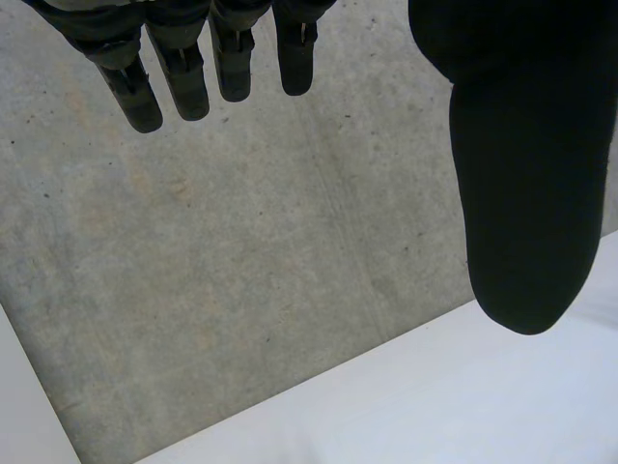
- Depth of the spot at <318, 43> from the viewer?
Options: 17.3 cm | 34.2 cm | 67.6 cm | 133.7 cm
- 67.6 cm
- How far apart are the spot at <519, 361> and the spot at <318, 43> in real space, point to point?
Options: 61.4 cm | 106.6 cm
- 61.4 cm
- How much larger is the depth of the spot at <325, 203> than that of the spot at <519, 361>?
Options: 9.2 cm | 15.4 cm
- 15.4 cm
- Which lies at a shorter distance from the camera: the spot at <362, 325> or the spot at <101, 201>?
Options: the spot at <101, 201> | the spot at <362, 325>
- the spot at <101, 201>
- In this photo, does the spot at <363, 359> lie less than 50 cm from the point the shot was taken from?
Options: No | Yes
- No
